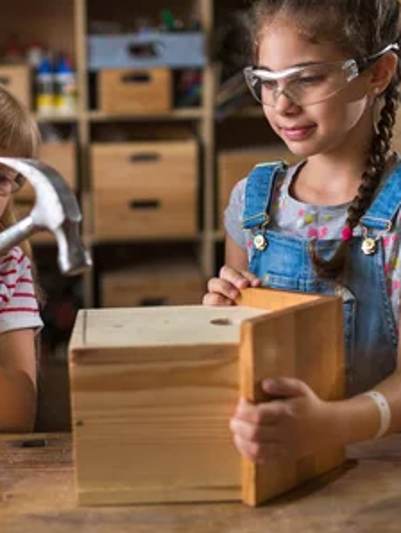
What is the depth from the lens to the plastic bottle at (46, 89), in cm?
447.3
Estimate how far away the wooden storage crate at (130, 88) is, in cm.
436.7
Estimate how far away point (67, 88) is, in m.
4.48
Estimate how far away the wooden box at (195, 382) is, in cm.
124.0
